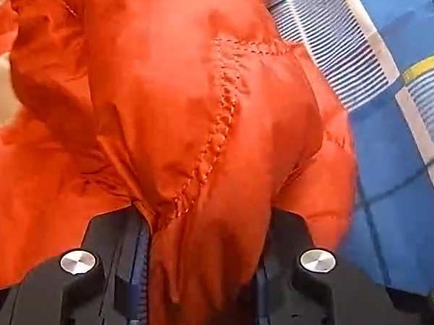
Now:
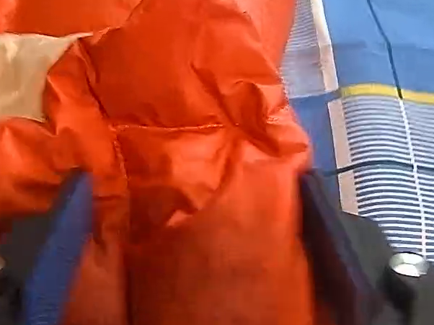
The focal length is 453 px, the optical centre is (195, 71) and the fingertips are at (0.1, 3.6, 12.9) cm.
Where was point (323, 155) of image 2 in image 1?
[409, 157]
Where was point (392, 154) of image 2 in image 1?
out of view
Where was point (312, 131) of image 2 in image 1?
[385, 134]
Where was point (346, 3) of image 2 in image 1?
out of view
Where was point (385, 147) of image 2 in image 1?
out of view
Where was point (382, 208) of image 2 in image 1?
out of view
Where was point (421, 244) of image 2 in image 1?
out of view
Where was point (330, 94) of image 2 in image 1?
[394, 85]
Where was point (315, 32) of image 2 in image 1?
[359, 27]
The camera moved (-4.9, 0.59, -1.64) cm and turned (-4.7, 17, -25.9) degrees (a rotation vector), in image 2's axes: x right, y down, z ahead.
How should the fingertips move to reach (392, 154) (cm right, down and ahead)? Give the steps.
Match in image 1: out of view, so can't triangulate
Estimated depth: about 21.7 cm
Right of the camera: about 10.3 cm
Down from the camera: about 4.3 cm
From the fingertips = (right, down, depth) - fingertips = (10.3, 4.3, 21.7) - (0.1, 3.6, 12.9) = (10.2, 0.7, 8.8) cm
Is that point where the fingertips would close? no
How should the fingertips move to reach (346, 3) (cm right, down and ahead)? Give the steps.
Match in image 1: out of view, so can't triangulate
Estimated depth: about 29.5 cm
Right of the camera: about 10.4 cm
Down from the camera: about -4.7 cm
From the fingertips = (right, down, depth) - fingertips = (10.4, -4.7, 29.5) - (0.1, 3.6, 12.9) = (10.3, -8.3, 16.6) cm
Is that point where the fingertips would close? no
